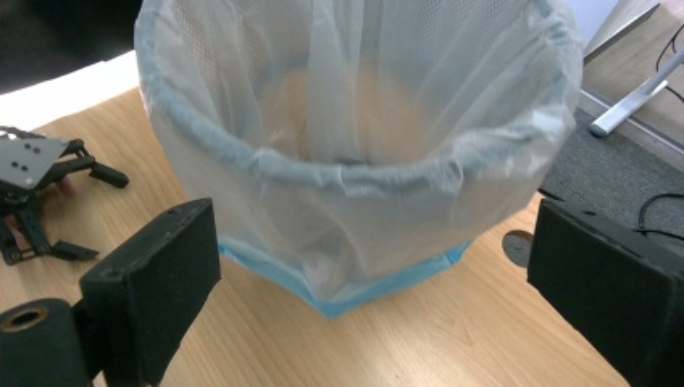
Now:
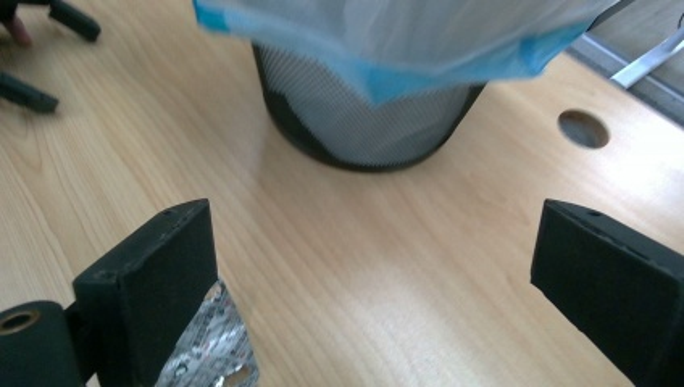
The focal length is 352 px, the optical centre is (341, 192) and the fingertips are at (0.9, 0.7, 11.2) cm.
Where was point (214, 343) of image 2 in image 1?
out of view
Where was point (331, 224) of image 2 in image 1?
[312, 352]
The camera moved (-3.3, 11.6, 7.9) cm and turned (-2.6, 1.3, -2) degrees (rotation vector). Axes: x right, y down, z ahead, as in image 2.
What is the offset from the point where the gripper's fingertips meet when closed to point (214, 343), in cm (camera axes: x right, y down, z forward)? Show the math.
In image 1: out of view, so can't triangulate
Estimated depth ≈ 22.0 cm
Right of the camera = (x - centre x) * depth / focal length = (214 - 341) * 22.0 / 352 = -7.9 cm
Down from the camera = (y - centre y) * depth / focal length = (343 - 192) * 22.0 / 352 = 9.4 cm
Offset = (right, down, depth) - fingertips = (-7.9, 9.4, 22.0) - (0.9, 0.7, 11.2) = (-8.8, 8.7, 10.8) cm
Between the fingers? no
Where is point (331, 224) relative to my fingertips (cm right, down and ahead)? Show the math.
In image 1: (312, 352)
Lens distortion: small
Without the rotation = (312, 352) rotated by (2.6, -1.3, 2) degrees = (299, 332)
Parallax in y = 332 - 224 = 108 px
Pixels from centre = 332 - 192 = 140 px
Depth = (focal length * move down - pixels from centre * move ahead) / parallax = (352 * 11.6 - 140 * 7.9) / 108 = (4083.2 - 1106) / 108 = 2977.2 / 108 = 27.6 cm
Right of the camera = (x - centre x) * depth / focal length = (331 - 341) * 27.6 / 352 = -0.8 cm
Down from the camera = (y - centre y) * depth / focal length = (224 - 192) * 27.6 / 352 = 2.5 cm
Offset = (right, down, depth) - fingertips = (-0.8, 2.5, 27.6) - (0.9, 0.7, 11.2) = (-1.7, 1.8, 16.4) cm
Between the fingers? no
